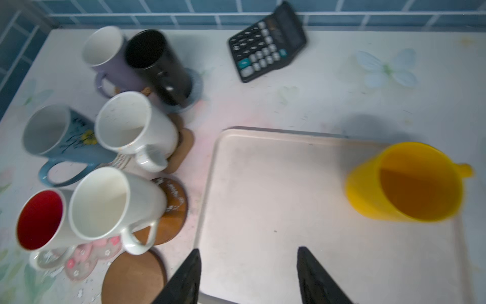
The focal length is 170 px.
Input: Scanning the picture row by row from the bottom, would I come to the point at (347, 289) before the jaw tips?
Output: Yes.
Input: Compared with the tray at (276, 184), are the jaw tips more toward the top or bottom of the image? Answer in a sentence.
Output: The jaw tips are closer to the bottom edge than the tray at (276, 184).
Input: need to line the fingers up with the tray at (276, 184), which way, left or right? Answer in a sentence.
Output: Relative to the end effector, the tray at (276, 184) falls on the right.
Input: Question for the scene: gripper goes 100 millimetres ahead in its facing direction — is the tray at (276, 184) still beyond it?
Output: yes
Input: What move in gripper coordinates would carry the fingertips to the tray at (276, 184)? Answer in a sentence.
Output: Measured from the fingertips in the end effector's frame, the tray at (276, 184) lies 54 millimetres right, 83 millimetres down and 184 millimetres forward.
